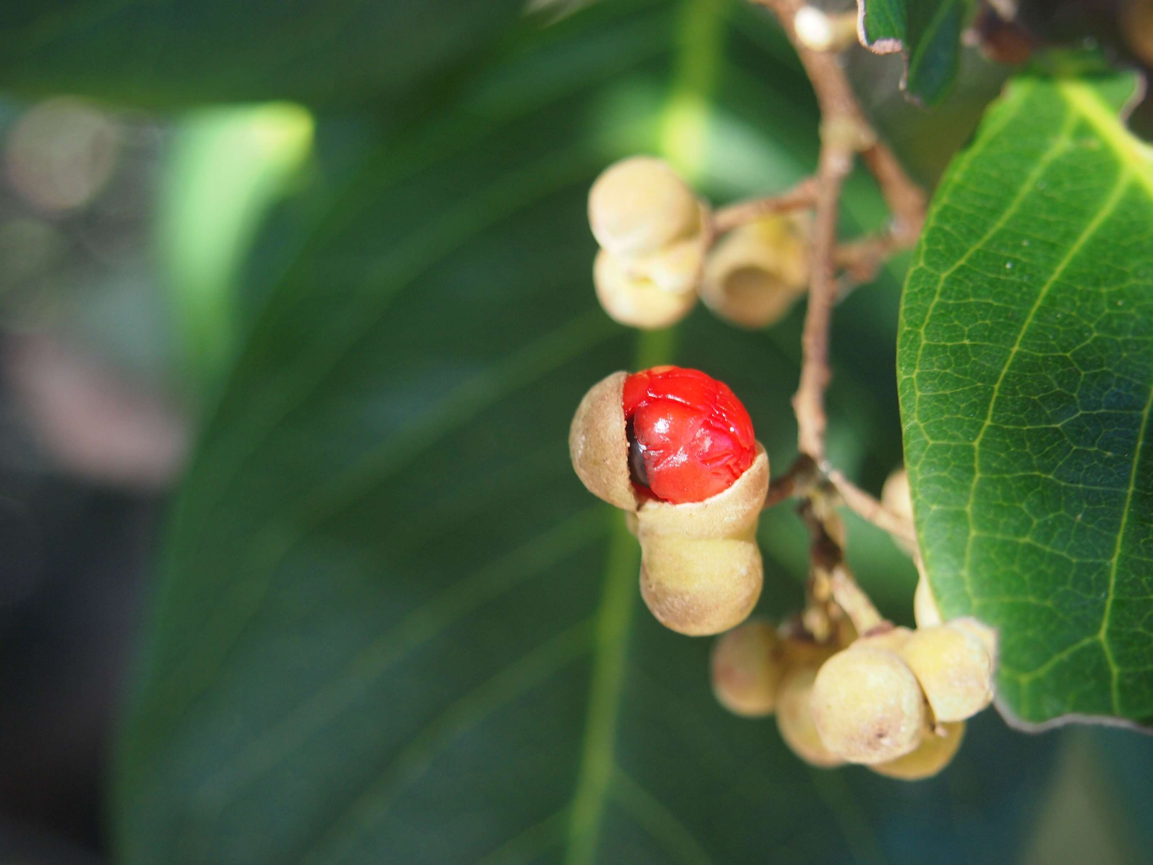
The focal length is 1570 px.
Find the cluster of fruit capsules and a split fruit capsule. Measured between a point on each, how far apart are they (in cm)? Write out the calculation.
Cluster of fruit capsules: pixel (725, 494), depth ≈ 10.0 cm
Split fruit capsule: pixel (679, 489), depth ≈ 10.1 cm
Gap across the image ≈ 0.3 cm
Depth gap = 10.1 - 10.0 = 0.1 cm
Straight-line distance = √(gap across the image² + depth gap²) = √(0.3² + 0.1²) = 0.3 cm
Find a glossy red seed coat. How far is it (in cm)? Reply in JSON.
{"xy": [689, 433], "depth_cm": 10.0}
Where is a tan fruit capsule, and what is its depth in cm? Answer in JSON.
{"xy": [703, 556], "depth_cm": 10.2}
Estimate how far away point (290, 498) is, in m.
0.15
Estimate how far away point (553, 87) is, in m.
0.16
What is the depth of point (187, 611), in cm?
15.5
